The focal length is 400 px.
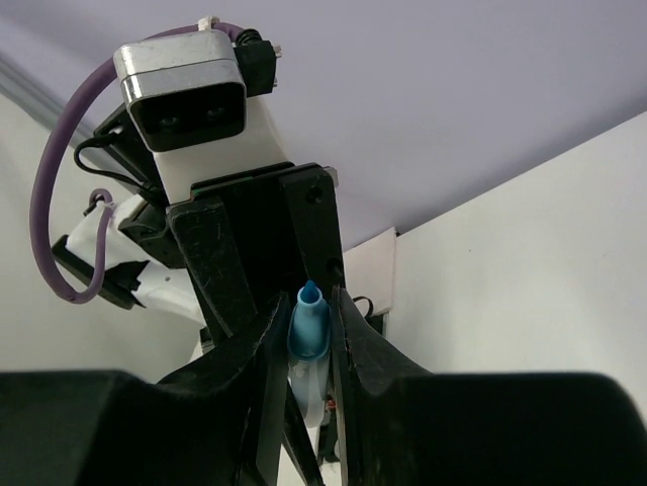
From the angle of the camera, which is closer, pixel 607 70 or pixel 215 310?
pixel 215 310

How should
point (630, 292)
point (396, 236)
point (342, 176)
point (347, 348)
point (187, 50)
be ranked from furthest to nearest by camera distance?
point (396, 236) → point (342, 176) → point (630, 292) → point (187, 50) → point (347, 348)

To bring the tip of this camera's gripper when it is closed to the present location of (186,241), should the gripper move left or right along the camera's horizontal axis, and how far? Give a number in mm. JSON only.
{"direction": "left", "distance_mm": 52}

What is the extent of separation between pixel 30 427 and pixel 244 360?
52mm

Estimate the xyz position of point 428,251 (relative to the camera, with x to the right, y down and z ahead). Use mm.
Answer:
(154, 8, 599)

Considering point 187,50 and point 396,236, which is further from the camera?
point 396,236

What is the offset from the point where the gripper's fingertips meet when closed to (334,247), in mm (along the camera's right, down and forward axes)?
(9, -18, 32)

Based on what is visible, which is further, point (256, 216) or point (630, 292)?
point (630, 292)

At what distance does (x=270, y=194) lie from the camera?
182 millimetres

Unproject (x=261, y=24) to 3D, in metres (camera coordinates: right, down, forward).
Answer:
(-0.083, -0.287, 0.515)

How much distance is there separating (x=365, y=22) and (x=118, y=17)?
0.328 metres

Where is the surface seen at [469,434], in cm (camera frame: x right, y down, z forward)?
(1.1, 1.5, 3.1)

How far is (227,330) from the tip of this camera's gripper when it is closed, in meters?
0.048

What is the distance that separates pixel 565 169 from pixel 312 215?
1.536 feet

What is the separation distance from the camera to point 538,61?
19.23 inches

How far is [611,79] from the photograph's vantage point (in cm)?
48.7

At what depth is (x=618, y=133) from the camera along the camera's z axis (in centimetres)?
49.0

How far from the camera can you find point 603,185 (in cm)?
45.7

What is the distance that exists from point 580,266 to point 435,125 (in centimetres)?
27.2

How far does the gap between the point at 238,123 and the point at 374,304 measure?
47.4 cm

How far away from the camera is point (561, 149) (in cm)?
56.0

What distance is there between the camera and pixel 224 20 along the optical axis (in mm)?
513

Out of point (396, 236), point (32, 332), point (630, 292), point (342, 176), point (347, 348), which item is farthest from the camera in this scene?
point (32, 332)

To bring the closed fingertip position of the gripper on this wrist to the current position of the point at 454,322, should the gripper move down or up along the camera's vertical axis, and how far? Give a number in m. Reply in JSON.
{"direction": "down", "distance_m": 0.073}

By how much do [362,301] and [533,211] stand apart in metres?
0.273

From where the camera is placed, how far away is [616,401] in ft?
0.111

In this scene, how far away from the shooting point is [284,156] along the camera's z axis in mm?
194
